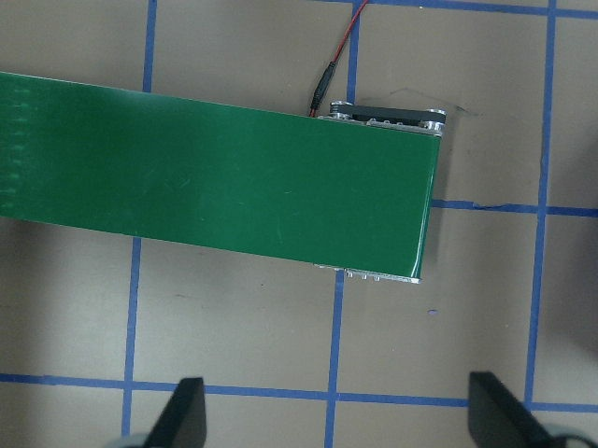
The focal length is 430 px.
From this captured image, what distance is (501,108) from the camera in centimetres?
52.0

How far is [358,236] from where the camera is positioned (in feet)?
1.47

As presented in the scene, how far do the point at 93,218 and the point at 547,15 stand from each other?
0.57 meters

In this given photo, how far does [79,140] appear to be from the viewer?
17.57 inches

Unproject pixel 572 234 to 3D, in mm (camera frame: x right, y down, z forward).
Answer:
(325, 16, 523)

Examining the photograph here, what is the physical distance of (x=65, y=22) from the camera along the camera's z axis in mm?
511

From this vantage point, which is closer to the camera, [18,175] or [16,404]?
[18,175]

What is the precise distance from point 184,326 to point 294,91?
311mm

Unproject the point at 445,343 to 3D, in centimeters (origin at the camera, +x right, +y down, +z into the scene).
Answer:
(17.0, 14.8, 52.2)

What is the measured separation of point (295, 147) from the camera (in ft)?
1.47

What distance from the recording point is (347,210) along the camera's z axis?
44.8 cm

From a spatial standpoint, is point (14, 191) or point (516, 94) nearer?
point (14, 191)

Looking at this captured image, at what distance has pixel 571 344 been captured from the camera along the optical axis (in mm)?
525

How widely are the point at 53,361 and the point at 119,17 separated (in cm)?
42.0

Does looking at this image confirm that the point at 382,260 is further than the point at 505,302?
No

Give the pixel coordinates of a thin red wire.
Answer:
(348, 33)

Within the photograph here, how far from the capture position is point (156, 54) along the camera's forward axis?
0.51 m

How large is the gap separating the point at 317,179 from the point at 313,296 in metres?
0.15
